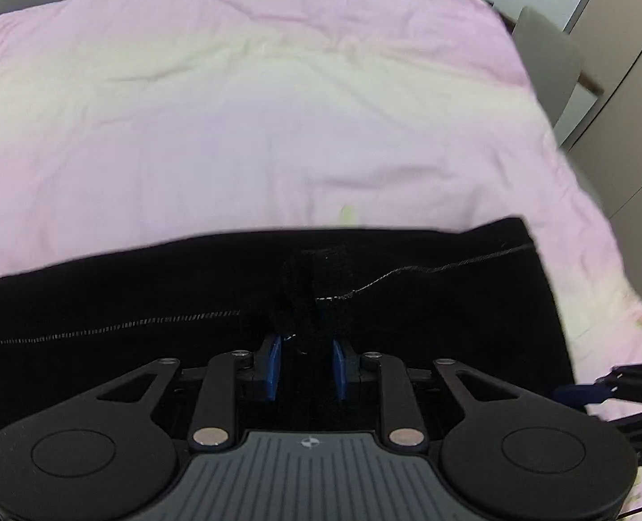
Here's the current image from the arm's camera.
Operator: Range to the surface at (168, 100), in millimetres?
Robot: 323
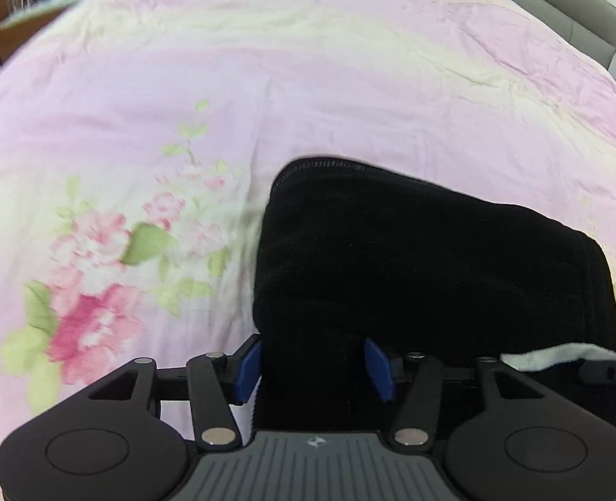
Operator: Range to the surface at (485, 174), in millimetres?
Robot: 368
